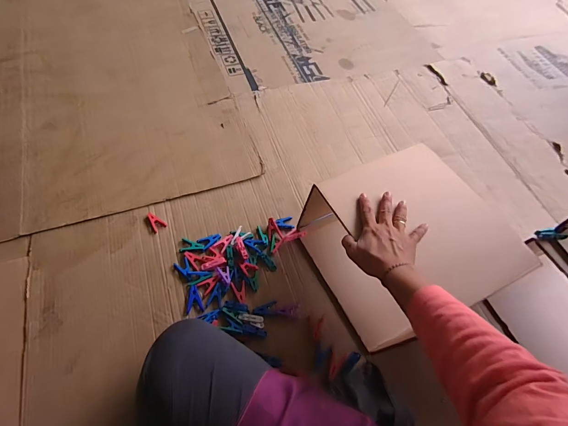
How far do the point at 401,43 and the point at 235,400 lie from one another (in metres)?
1.218

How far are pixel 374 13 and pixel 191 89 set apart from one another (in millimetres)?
786

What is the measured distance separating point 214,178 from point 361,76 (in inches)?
24.14

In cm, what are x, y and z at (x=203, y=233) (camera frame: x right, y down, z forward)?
(-18.6, 4.6, 72.0)

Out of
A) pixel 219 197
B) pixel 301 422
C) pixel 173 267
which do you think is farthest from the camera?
pixel 219 197

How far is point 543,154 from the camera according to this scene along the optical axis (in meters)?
0.962

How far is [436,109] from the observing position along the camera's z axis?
1016 mm

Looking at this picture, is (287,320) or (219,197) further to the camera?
(219,197)

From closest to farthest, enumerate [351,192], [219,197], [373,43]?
[351,192]
[219,197]
[373,43]

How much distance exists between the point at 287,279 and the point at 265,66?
0.709 meters

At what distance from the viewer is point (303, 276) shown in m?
0.703

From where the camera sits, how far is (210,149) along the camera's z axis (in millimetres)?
839

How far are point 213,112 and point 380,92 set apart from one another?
1.716 ft

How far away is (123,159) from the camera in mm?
790

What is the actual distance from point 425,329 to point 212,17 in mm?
1187

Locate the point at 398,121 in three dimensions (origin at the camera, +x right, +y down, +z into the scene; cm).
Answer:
(33.3, -26.8, 98.5)

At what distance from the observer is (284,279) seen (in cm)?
69.4

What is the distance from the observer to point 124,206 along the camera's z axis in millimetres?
726

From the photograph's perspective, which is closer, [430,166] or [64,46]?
[430,166]

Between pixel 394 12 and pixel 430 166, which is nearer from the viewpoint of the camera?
pixel 430 166

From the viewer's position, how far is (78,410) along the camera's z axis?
1.710ft

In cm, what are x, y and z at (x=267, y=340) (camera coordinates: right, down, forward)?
(-3.4, 24.9, 62.6)

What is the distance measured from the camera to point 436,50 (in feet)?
3.825
